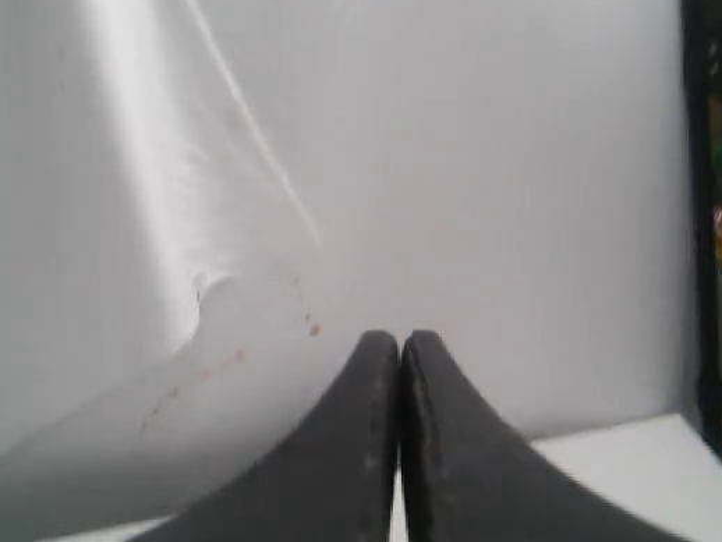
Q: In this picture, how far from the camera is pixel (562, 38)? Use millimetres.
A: about 615 millimetres
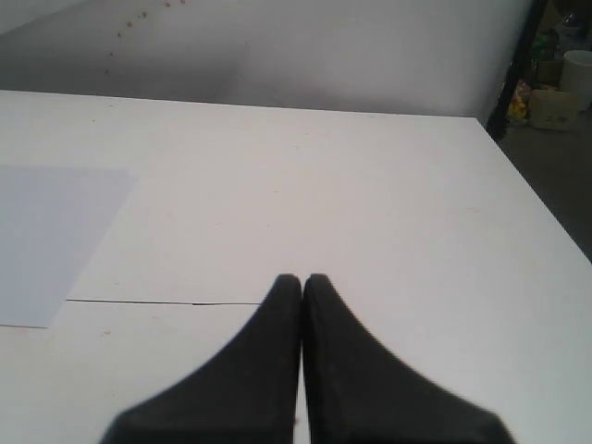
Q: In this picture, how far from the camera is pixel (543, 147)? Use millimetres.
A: about 2399 millimetres
